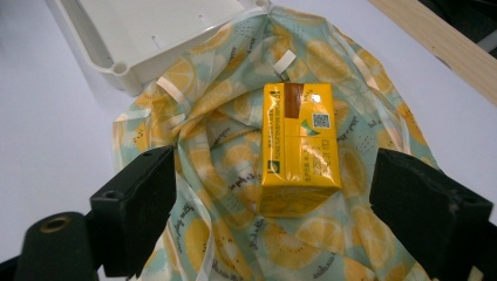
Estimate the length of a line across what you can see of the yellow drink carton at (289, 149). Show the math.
Physical span ~ 3.9 cm
Endpoints: (263, 149), (338, 149)
Apparent span = 338 - 263 = 75 px
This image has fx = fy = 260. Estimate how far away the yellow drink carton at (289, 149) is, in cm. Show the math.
Depth = focal length * physical span / apparent span = 260 * 3.9 / 75 = 13.5 cm
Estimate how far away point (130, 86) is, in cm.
25.3
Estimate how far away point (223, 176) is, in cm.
23.5
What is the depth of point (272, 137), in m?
0.137
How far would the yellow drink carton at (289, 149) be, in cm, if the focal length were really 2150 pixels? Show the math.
Depth = focal length * physical span / apparent span = 2150 * 3.9 / 75 = 111.8 cm
